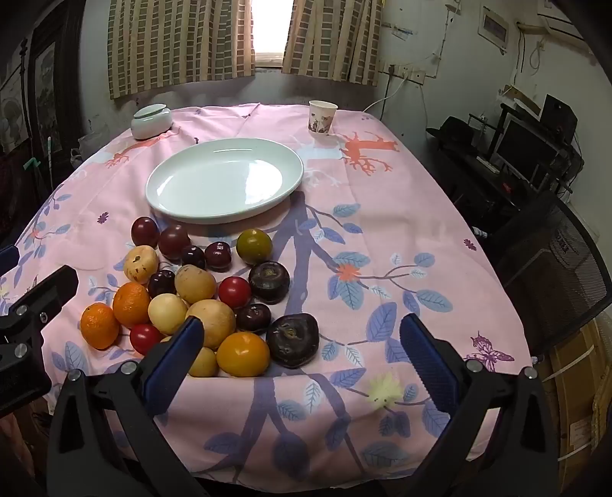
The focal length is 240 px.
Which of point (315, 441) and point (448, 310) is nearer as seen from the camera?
point (315, 441)

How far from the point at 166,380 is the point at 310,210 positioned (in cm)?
28.9

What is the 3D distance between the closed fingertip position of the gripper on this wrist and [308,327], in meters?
0.066

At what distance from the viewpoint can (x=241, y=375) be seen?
15.9 cm

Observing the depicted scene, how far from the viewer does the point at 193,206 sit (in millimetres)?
312

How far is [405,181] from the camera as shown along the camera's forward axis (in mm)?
404

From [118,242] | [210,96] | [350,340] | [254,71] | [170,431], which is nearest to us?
[170,431]

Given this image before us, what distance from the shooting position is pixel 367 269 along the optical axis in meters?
0.261

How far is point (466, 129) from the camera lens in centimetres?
90.9

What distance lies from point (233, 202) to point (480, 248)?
39.5 centimetres

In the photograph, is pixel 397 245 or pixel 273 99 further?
pixel 273 99

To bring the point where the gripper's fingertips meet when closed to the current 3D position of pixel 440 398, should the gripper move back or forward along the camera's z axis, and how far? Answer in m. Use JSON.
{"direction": "back", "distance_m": 0.066}

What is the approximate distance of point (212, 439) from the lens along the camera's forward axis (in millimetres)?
115

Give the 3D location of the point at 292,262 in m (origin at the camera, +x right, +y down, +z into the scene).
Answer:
(-0.012, 0.014, 0.265)

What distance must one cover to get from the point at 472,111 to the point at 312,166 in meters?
1.432

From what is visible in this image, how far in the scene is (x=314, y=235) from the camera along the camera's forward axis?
297 millimetres

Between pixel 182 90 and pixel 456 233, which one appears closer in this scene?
pixel 456 233

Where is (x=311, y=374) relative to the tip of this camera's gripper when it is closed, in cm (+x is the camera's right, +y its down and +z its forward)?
(0.5, 5.8, 3.1)

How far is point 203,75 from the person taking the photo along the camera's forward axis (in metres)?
0.818

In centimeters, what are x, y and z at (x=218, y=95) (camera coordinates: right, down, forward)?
(-47.1, -85.9, 104.0)

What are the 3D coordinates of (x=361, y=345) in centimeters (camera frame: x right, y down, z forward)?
(5.3, 8.7, 19.9)

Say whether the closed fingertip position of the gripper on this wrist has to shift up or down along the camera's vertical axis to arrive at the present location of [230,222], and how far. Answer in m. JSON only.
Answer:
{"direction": "up", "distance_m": 0.073}

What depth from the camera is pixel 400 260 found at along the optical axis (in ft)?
0.893

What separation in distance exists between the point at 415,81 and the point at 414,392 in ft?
4.775

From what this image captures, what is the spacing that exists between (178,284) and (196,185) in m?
0.215

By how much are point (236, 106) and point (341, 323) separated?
2.630 feet

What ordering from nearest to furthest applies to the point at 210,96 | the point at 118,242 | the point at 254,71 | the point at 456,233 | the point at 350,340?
the point at 350,340, the point at 118,242, the point at 456,233, the point at 254,71, the point at 210,96
